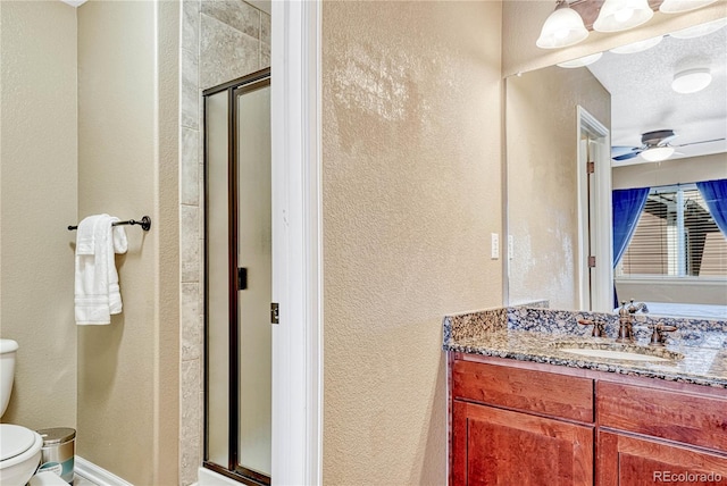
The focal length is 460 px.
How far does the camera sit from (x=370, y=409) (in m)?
1.41

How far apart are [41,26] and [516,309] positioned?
105 inches

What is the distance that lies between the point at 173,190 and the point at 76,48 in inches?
41.7

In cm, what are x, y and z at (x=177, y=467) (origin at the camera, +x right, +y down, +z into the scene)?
(-83, 100, 206)

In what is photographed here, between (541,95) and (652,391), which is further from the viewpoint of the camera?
(541,95)

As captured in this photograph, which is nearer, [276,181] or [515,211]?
[276,181]

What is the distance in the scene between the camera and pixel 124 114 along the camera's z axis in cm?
214

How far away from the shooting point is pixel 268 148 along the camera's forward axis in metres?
2.11

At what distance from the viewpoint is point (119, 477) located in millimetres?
2113

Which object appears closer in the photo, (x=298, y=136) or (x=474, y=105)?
(x=298, y=136)

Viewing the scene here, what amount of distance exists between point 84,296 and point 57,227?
0.49 m

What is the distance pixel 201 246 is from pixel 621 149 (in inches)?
74.5

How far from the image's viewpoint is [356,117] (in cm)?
138

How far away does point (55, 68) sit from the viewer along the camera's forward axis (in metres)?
2.32

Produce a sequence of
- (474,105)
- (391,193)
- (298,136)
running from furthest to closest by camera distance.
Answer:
1. (474,105)
2. (391,193)
3. (298,136)

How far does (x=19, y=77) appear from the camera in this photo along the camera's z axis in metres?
2.20

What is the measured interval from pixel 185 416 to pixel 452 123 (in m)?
1.72

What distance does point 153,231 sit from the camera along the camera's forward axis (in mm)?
2002

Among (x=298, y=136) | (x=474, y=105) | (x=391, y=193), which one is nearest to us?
(x=298, y=136)

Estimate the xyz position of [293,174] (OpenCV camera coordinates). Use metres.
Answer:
(-0.19, -0.18, 1.23)

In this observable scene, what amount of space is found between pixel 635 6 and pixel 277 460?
2.02 m

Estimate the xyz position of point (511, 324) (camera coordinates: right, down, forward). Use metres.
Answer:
(0.67, 0.37, 2.10)

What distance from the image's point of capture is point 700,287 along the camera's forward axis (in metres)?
1.71
